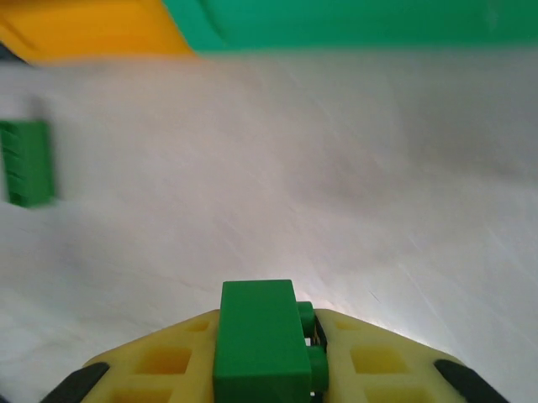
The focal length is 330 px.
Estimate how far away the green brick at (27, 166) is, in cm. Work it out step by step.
Real span ≈ 6.1 cm
Endpoints: (23, 121), (32, 206)
Apparent span = sqrt((32 - 23)^2 + (206 - 121)^2) = 85 px
Depth = focal length * real span / apparent span = 330 * 6.1 / 85 = 23.7 cm
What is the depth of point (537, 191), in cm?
12.1
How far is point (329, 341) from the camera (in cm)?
7.1
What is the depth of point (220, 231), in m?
0.192
